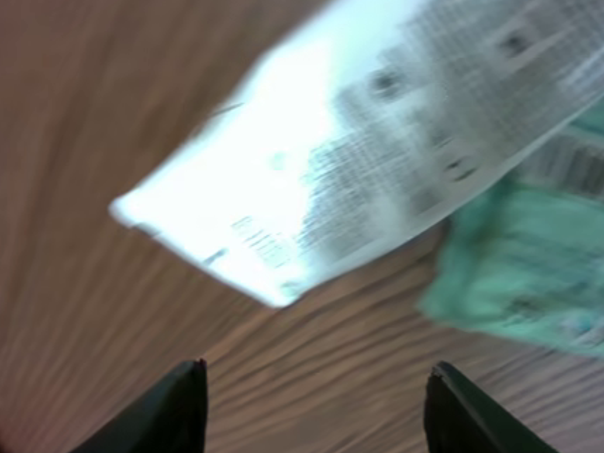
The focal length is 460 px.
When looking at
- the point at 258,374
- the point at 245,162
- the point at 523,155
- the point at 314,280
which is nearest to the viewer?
the point at 523,155

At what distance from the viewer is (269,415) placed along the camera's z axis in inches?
8.97

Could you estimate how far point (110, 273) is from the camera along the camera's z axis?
0.740 feet

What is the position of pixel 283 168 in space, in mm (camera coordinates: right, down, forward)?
(-5, -17, 132)

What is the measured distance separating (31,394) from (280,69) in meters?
0.29

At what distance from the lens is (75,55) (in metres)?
0.18

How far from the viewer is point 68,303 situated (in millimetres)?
249

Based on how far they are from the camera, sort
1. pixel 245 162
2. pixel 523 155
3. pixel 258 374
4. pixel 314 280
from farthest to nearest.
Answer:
pixel 258 374 > pixel 314 280 > pixel 245 162 > pixel 523 155

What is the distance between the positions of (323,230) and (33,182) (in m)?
0.16

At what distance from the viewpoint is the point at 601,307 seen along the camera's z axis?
0.12 metres

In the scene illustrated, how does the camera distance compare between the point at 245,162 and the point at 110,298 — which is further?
the point at 110,298

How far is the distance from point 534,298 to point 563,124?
52 mm

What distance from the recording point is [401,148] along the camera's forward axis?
0.12m

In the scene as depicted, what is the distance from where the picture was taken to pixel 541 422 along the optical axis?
17.3 cm

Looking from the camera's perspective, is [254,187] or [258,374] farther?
[258,374]

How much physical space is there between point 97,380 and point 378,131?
0.23m

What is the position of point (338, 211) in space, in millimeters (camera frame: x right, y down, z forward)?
(11, -4, 132)

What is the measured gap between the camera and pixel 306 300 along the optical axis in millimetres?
189

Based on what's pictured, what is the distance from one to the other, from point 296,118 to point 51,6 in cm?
12.0

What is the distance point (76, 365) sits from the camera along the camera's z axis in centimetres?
27.1

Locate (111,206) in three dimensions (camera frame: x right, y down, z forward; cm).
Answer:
(-8.5, -0.9, 20.7)

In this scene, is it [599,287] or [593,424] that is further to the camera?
[593,424]

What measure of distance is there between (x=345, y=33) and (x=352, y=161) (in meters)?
0.03
